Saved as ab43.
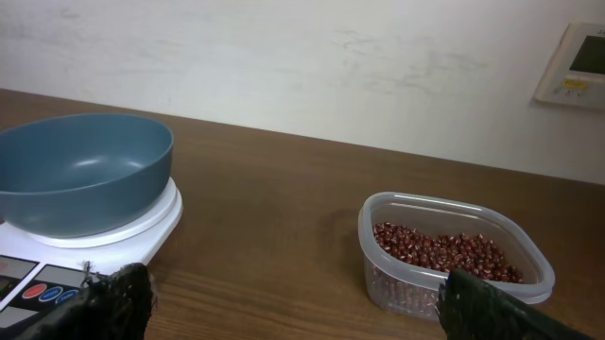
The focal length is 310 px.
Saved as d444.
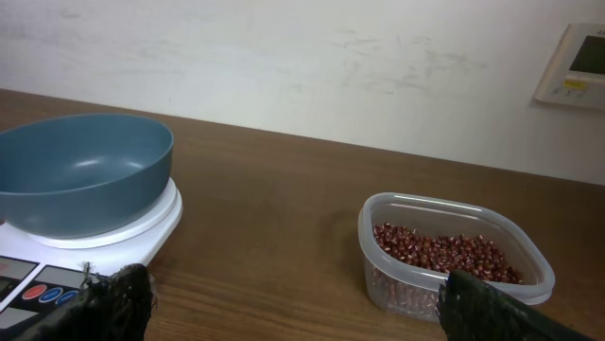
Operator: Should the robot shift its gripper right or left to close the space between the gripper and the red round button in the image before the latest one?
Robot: left
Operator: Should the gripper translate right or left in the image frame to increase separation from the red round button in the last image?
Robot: right
